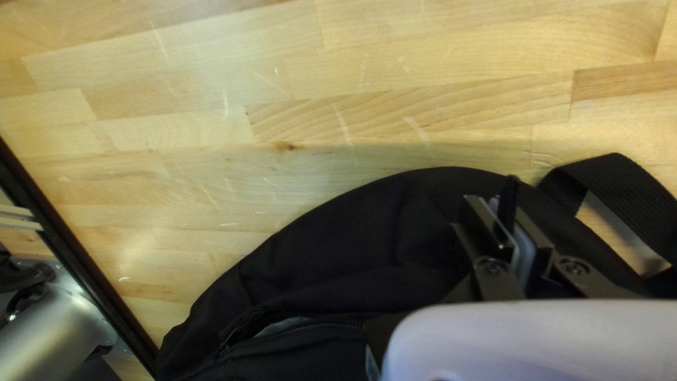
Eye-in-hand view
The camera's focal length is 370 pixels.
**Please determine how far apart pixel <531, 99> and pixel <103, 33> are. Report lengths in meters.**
0.28 m.

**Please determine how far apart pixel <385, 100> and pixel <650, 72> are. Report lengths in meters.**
0.13 m.

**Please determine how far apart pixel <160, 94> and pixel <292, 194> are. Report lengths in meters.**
0.12 m.

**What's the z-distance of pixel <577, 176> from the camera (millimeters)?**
209 mm.

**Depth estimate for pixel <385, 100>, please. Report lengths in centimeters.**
23 cm.

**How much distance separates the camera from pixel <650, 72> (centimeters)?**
18 cm.

